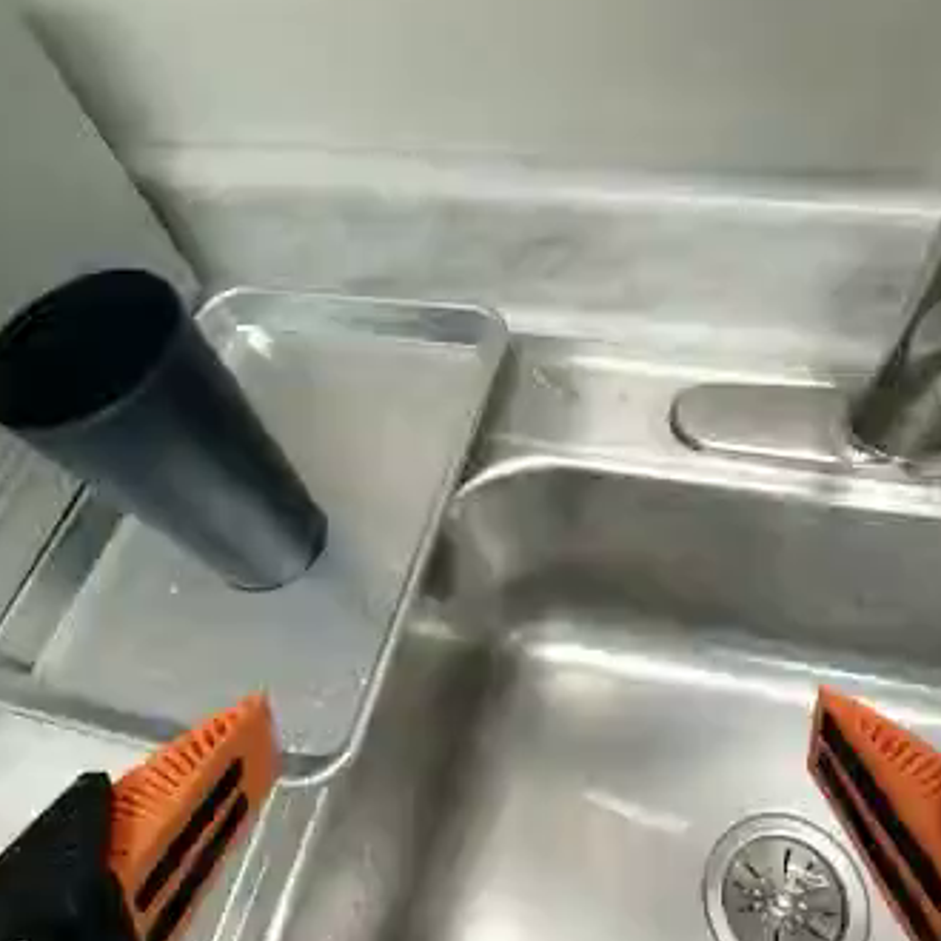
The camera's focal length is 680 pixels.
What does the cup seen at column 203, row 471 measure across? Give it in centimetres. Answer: Around 7.8 centimetres across.
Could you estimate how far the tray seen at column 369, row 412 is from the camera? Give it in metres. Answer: About 0.463 metres from the camera.
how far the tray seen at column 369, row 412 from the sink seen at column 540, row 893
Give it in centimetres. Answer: Looks like 36.9 centimetres.
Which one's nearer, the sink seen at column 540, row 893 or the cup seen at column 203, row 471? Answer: The cup is in front.
